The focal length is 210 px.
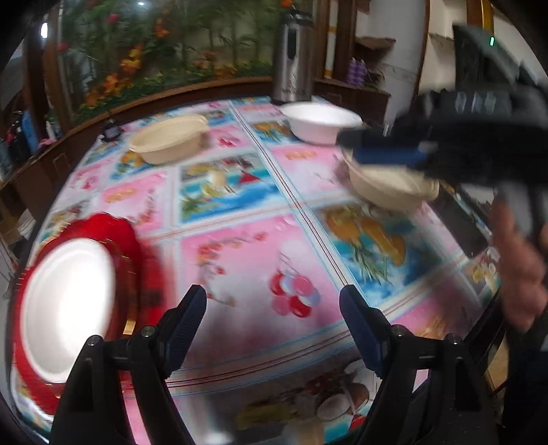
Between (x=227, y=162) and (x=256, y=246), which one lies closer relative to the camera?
(x=256, y=246)

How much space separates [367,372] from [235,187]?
0.247 m

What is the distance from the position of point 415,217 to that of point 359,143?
0.193 metres

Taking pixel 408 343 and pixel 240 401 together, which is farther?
pixel 240 401

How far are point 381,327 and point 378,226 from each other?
17.5 centimetres

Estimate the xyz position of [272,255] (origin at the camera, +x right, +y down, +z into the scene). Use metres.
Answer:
(-0.001, 0.023, 0.194)

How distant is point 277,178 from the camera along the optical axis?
278 millimetres

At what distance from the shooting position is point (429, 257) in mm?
194

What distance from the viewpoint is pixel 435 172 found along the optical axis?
122 mm

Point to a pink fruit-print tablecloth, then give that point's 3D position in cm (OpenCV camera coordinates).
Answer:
[239,260], at (-3.1, 2.7, 19.0)

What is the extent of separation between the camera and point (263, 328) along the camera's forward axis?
0.147 metres

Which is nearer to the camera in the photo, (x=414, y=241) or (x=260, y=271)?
(x=260, y=271)

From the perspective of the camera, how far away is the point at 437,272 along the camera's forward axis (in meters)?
0.179

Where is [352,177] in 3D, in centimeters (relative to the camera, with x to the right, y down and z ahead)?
(9.9, -6.7, 24.3)

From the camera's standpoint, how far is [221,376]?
11.9 cm

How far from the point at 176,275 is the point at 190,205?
9.7 centimetres

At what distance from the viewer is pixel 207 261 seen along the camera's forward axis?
188 mm

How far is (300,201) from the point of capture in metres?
0.248

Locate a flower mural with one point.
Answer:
(164, 44)
